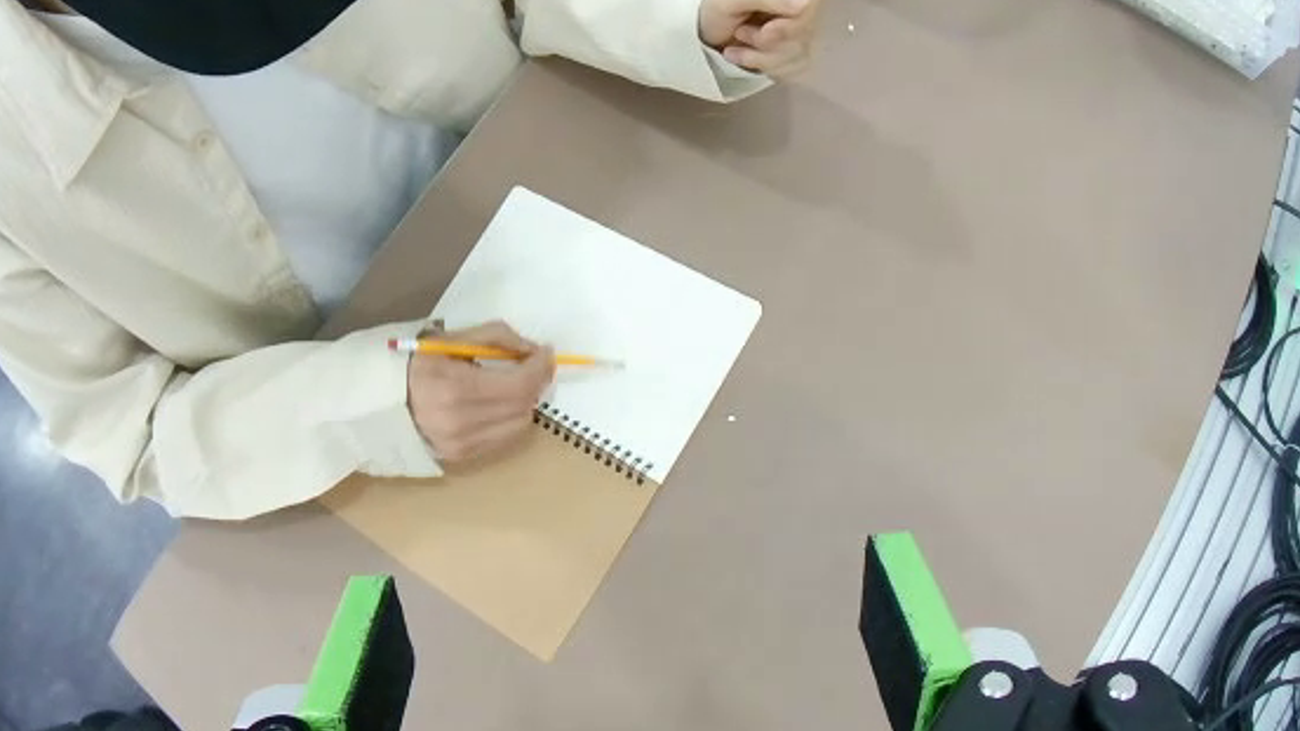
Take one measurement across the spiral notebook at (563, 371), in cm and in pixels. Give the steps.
True size ≈ 28.0 cm
Edge pixels: (435, 586), (639, 246)
Size in the image = √((639 − 435)² + (586 − 246)²) = 397 px
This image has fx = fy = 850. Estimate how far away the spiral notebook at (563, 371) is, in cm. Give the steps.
Depth = focal length × true size ÷ size in the image = 850 × 28.0 ÷ 397 = 59.9 cm
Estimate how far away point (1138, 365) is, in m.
0.50
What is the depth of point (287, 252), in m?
0.62
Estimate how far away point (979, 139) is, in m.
0.57
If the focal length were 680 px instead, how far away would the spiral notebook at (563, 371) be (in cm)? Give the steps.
Depth = focal length × true size ÷ size in the image = 680 × 28.0 ÷ 397 = 48.0 cm
